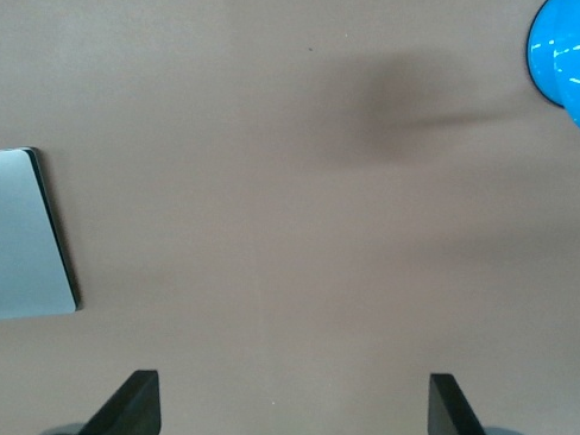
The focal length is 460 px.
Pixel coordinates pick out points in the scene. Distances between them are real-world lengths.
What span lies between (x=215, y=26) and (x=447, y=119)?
0.28 metres

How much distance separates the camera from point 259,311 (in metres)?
0.60

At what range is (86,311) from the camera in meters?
0.61

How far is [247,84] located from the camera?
51.7 centimetres

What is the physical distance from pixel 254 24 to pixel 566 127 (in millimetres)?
371

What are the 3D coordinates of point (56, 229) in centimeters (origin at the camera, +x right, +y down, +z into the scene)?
(-28.3, 1.5, 58.2)

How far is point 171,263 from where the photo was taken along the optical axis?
0.59m

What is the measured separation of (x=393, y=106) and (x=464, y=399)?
16.95 inches

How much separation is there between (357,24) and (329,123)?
10.9 cm

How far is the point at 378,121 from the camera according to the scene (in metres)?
0.52

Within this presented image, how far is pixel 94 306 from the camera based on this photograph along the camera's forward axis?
610mm

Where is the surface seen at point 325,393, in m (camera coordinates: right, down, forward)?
(0.049, 0.242, 0.629)

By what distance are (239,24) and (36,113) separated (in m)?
0.25

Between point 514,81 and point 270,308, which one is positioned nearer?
point 514,81

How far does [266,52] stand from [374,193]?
0.20 meters

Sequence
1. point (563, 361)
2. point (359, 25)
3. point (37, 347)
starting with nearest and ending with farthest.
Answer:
point (359, 25), point (563, 361), point (37, 347)

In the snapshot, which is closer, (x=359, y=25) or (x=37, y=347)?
(x=359, y=25)

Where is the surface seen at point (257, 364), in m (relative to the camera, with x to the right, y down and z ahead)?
(-0.043, 0.196, 0.621)

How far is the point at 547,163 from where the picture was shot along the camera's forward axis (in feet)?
1.70

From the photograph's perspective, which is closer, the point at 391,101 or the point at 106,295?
the point at 391,101

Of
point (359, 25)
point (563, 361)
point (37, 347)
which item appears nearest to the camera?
point (359, 25)

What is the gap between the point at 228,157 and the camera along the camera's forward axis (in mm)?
542

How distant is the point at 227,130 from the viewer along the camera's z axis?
53.2cm
